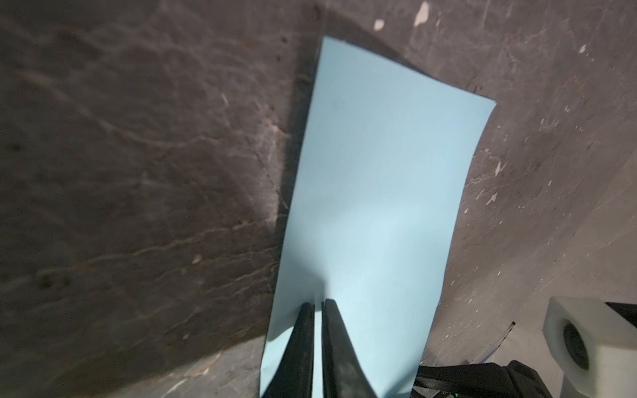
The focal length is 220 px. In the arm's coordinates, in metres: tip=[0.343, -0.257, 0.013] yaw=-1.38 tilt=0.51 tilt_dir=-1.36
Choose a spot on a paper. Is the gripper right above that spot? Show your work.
Paper: pixel (394, 129)
Spot straight below the gripper: (311, 309)
Error right in the picture ≈ 0.033 m
Error up in the picture ≈ 0.070 m
Picture right, in the arm's axes = (cos(yaw), sin(yaw)) = (cos(-1.38), sin(-1.38)) = (0.190, -0.982)
Picture up, in the arm's axes = (-sin(yaw), cos(yaw)) = (0.982, 0.190)
Move = error right × picture right + error up × picture up = 0.033 × (0.190, -0.982) + 0.070 × (0.982, 0.190) = (0.075, -0.019) m
Goal = tip + move = (0.343, -0.257) + (0.075, -0.019) = (0.418, -0.276) m
Length of the move = √(0.075² + (-0.019)²) = 0.077 m
Lined up (within 0.02 m)? 0.077 ≥ 0.02, so no
